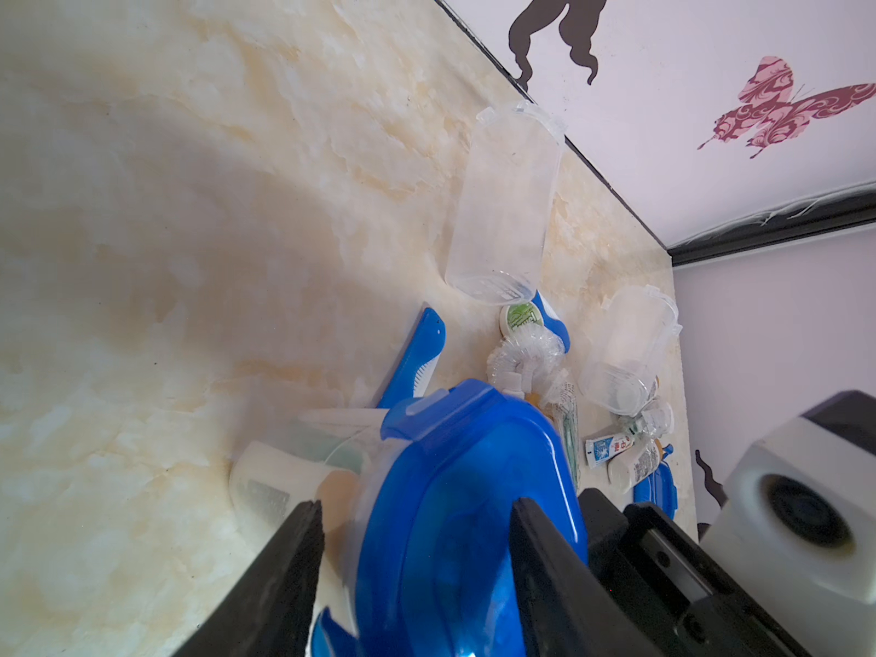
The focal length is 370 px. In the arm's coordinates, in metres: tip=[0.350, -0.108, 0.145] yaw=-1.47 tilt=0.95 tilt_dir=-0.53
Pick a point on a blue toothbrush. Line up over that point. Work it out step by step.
Blue toothbrush: at (416, 364)
Going straight down, the gripper lands at: (412, 522)
Offset right in the picture ~ 0.105 m
Offset up in the picture ~ 0.059 m
Picture right, in the arm's axes = (cos(yaw), sin(yaw)) = (cos(-1.47), sin(-1.47)) = (0.101, -0.995)
Picture up, in the arm's axes = (-sin(yaw), cos(yaw)) = (0.995, 0.101)
Move = offset right * picture right + offset up * picture up = 0.105 * (0.101, -0.995) + 0.059 * (0.995, 0.101) = (0.069, -0.099) m
Goal = tip + move = (0.350, -0.108) + (0.069, -0.099) = (0.419, -0.207) m
Distance to move = sqrt(0.069**2 + (-0.099)**2) = 0.121 m
Lined up already (within 0.02 m)? 0.121 >= 0.02, so no
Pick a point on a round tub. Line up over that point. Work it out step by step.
Round tub: at (522, 319)
Going straight down, the gripper lands at: (412, 522)
Offset right in the picture ~ 0.232 m
Offset up in the picture ~ 0.108 m
Picture right, in the arm's axes = (cos(yaw), sin(yaw)) = (cos(-1.47), sin(-1.47)) = (0.101, -0.995)
Picture up, in the arm's axes = (-sin(yaw), cos(yaw)) = (0.995, 0.101)
Move = offset right * picture right + offset up * picture up = 0.232 * (0.101, -0.995) + 0.108 * (0.995, 0.101) = (0.131, -0.220) m
Goal = tip + move = (0.350, -0.108) + (0.131, -0.220) = (0.481, -0.328) m
Distance to move = sqrt(0.131**2 + (-0.220)**2) = 0.256 m
Lined up already (within 0.02 m)? 0.256 >= 0.02, so no
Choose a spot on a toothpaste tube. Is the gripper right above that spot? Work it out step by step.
Toothpaste tube: at (611, 447)
Going straight down, the gripper lands at: (412, 522)
Offset right in the picture ~ 0.408 m
Offset up in the picture ~ -0.010 m, after correcting for the viewing angle (in raw pixels, the point is above the landing spot)
Picture right, in the arm's axes = (cos(yaw), sin(yaw)) = (cos(-1.47), sin(-1.47)) = (0.101, -0.995)
Picture up, in the arm's axes = (-sin(yaw), cos(yaw)) = (0.995, 0.101)
Move = offset right * picture right + offset up * picture up = 0.408 * (0.101, -0.995) + (-0.010) * (0.995, 0.101) = (0.031, -0.407) m
Goal = tip + move = (0.350, -0.108) + (0.031, -0.407) = (0.381, -0.515) m
Distance to move = sqrt(0.031**2 + (-0.407)**2) = 0.408 m
Lined up (within 0.02 m)? 0.408 >= 0.02, so no
